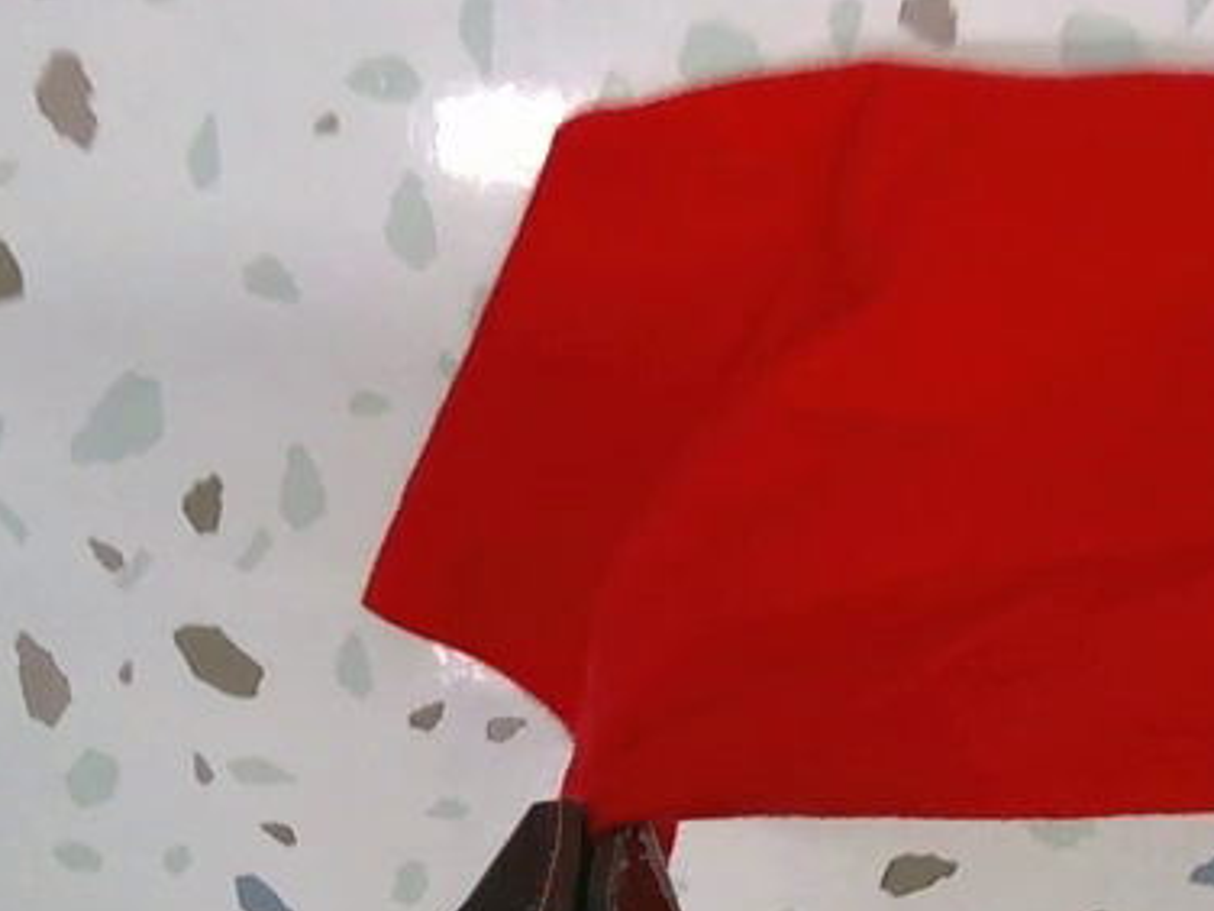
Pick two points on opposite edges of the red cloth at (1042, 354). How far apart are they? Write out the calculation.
Physical size ≈ 13.0 cm
Edge pixels: (1014, 816), (1059, 77)
Size in pixels = √((1059 − 1014)² + (816 − 77)²) = 740 px
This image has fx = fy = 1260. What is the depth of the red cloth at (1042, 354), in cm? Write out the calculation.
Distance = focal length × physical size / size in pixels = 1260 × 13.0 / 740 = 22.1 cm
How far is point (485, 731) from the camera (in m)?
0.262
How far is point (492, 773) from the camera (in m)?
0.264
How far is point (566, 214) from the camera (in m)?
0.229
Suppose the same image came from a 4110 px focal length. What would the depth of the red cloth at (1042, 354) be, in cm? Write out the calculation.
Distance = focal length × physical size / size in pixels = 4110 × 13.0 / 740 = 72.2 cm
